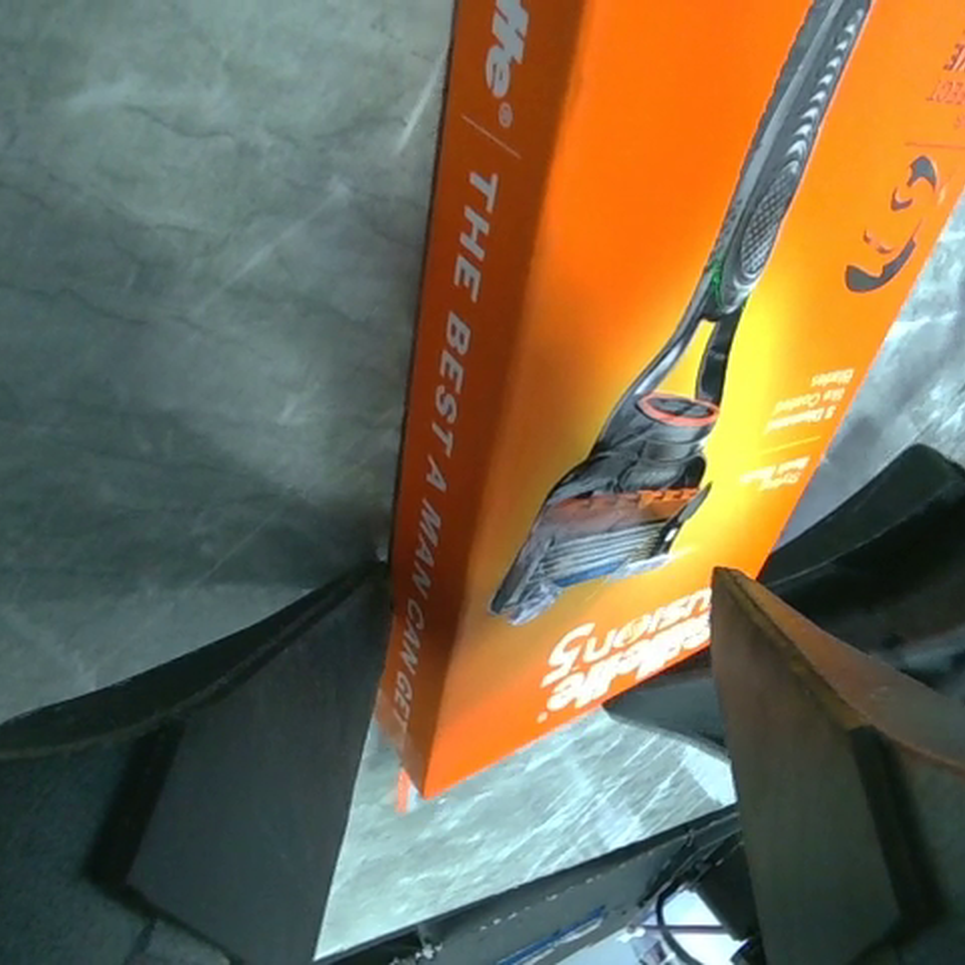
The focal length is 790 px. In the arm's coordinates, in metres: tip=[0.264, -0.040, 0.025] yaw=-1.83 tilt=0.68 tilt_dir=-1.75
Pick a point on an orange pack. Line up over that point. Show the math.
Orange pack: at (692, 202)
Going straight down, the gripper lands at: (545, 581)
Error right in the picture ≈ 0.023 m
Error up in the picture ≈ 0.071 m
Picture right, in the arm's axes = (cos(yaw), sin(yaw)) = (cos(-1.83), sin(-1.83)) = (-0.256, -0.967)
Picture up, in the arm's axes = (-sin(yaw), cos(yaw)) = (0.967, -0.256)
Move = error right × picture right + error up × picture up = 0.023 × (-0.256, -0.967) + 0.071 × (0.967, -0.256) = (0.063, -0.040) m
Target = tip + move = (0.264, -0.040) + (0.063, -0.040) = (0.327, -0.080) m
Distance to move = √(0.063² + (-0.040)²) = 0.075 m
Lined up to begin with (within 0.02 m)? 0.075 ≥ 0.02, so no
